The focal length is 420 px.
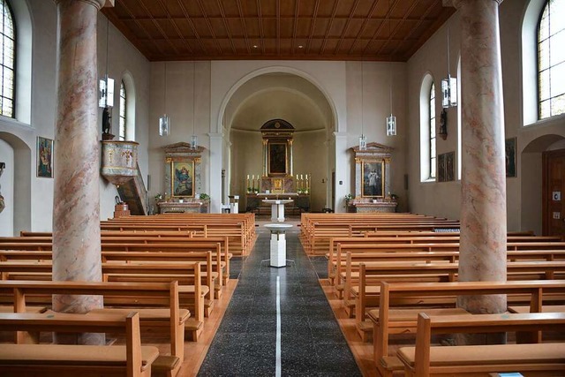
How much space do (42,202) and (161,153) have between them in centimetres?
775

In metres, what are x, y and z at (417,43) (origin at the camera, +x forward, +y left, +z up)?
(16.38, -5.24, 5.64)

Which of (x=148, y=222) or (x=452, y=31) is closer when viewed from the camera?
(x=148, y=222)

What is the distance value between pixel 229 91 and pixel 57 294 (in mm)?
15290

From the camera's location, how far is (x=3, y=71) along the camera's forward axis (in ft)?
31.8

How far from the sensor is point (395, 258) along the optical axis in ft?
16.8

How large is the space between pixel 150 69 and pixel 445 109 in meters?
12.1

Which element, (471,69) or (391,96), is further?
(391,96)

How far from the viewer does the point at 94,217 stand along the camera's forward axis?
379cm

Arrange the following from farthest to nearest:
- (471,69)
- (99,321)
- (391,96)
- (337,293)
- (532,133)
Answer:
(391,96) > (532,133) > (337,293) > (471,69) > (99,321)

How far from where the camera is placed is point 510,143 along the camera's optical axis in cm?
1027

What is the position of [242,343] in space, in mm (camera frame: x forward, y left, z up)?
(4105, 392, -1517)

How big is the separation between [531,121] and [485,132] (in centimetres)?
729

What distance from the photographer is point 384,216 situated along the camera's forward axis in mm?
12078

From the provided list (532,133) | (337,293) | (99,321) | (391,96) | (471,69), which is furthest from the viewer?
(391,96)

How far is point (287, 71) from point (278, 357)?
621 inches

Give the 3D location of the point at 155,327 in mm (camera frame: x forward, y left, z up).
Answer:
(4047, 1219, -1342)

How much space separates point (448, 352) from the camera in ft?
7.75

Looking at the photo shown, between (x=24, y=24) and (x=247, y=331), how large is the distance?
970 cm

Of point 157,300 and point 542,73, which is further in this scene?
point 542,73

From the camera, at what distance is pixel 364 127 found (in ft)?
59.6

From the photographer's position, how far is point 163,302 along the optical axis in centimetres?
416

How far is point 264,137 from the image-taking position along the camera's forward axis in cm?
2359
